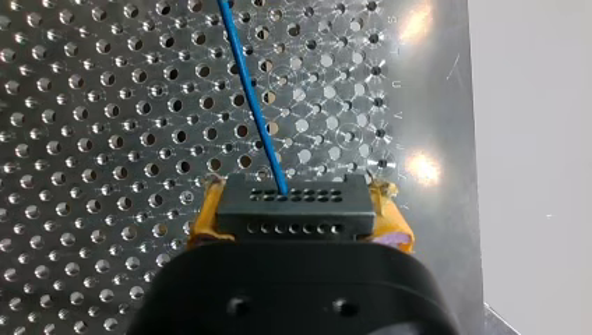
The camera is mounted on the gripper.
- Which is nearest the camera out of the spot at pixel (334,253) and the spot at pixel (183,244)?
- the spot at pixel (334,253)
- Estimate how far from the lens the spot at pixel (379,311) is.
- 7.2 cm
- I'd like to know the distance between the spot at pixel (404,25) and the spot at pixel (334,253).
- 23.6 cm
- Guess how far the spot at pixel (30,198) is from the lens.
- 27.8 cm
